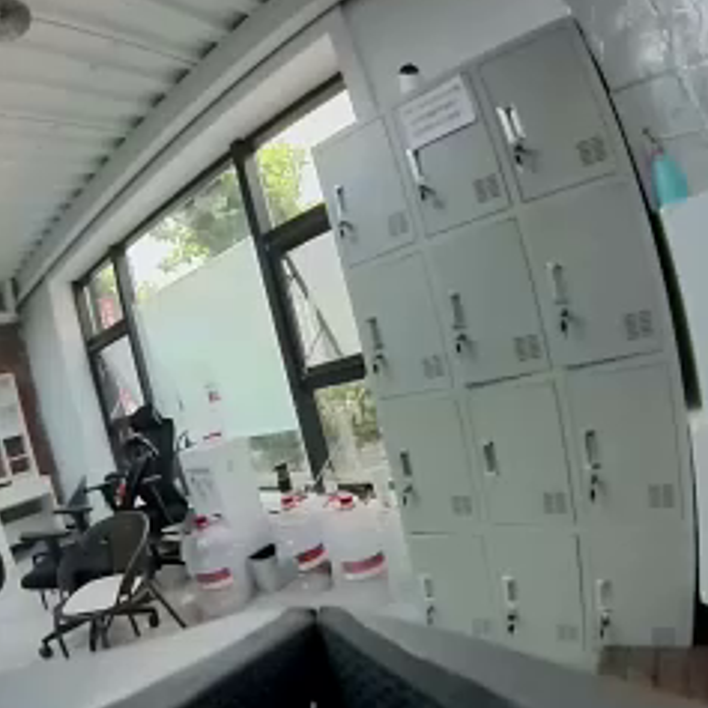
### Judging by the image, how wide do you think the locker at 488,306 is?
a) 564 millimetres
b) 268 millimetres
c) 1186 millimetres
b

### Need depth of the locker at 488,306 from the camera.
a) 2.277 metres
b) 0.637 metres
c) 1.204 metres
c

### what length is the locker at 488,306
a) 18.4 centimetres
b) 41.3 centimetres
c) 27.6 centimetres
b

